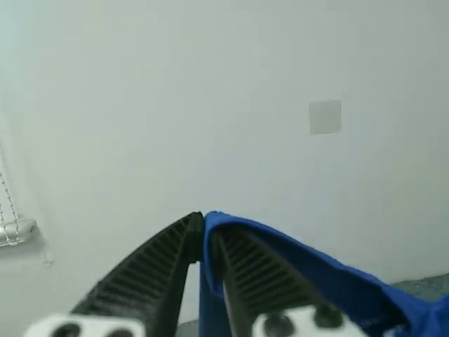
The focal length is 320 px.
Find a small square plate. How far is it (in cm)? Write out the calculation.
Pixel: (326, 116)
Edges: (309, 117), (341, 117)
Size in the image = 341 - 309 = 32 px
True size ~ 5.8 cm
Distance from the camera = focal length * true size / size in the image = 320 * 5.8 / 32 = 58.0 cm
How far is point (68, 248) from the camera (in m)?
0.571
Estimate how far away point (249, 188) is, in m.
0.575
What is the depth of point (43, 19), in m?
0.496
